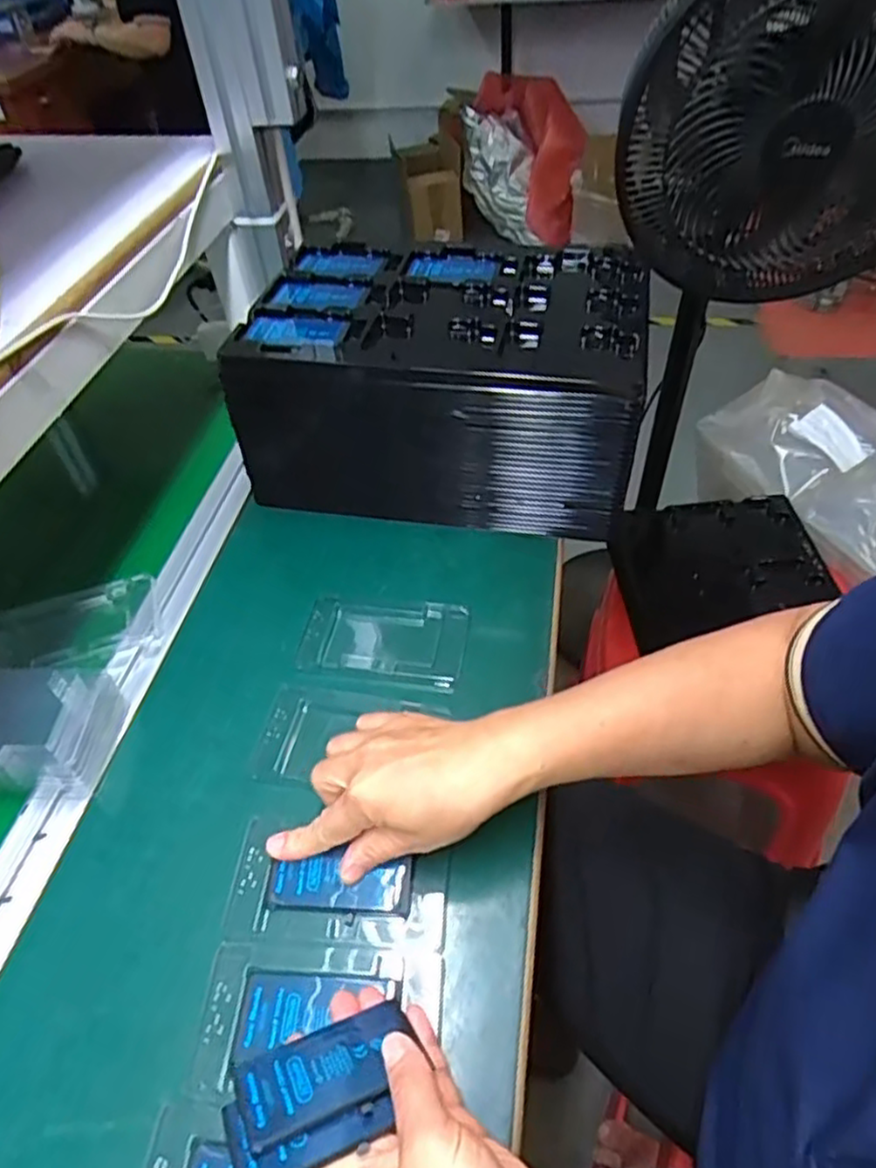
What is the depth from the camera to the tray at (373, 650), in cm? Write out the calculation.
Opposite edges: (305, 628), (465, 650)
Physical size parallel to the image plane ≈ 12.6 cm
Apparent size = √((465 - 305)² + (650 - 628)²) = 162 px
Focal length ≈ 700 px
Depth = focal length × physical size / apparent size = 700 × 12.6 / 162 = 54.4 cm
